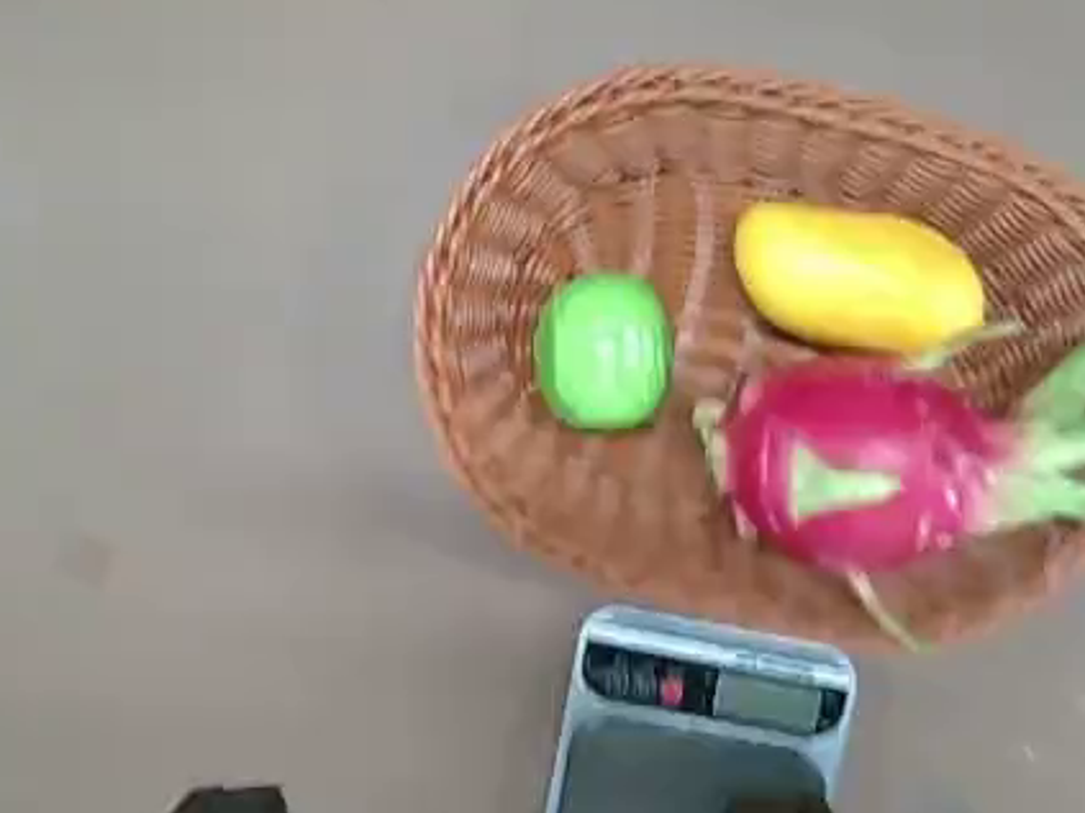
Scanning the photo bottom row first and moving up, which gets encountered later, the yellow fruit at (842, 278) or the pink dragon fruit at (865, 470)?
the yellow fruit

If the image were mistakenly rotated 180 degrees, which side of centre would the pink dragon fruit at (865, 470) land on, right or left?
left

